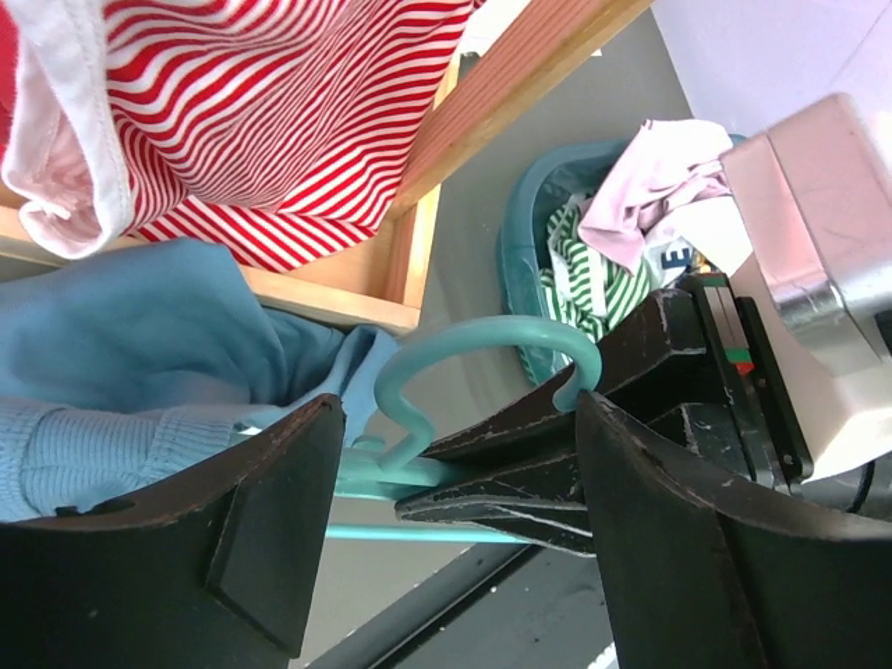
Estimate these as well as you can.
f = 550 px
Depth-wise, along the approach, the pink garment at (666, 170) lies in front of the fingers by 34.4 centimeters.
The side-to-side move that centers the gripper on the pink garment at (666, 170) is 18.6 centimeters to the right.
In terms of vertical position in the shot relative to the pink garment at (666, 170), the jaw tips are further down.
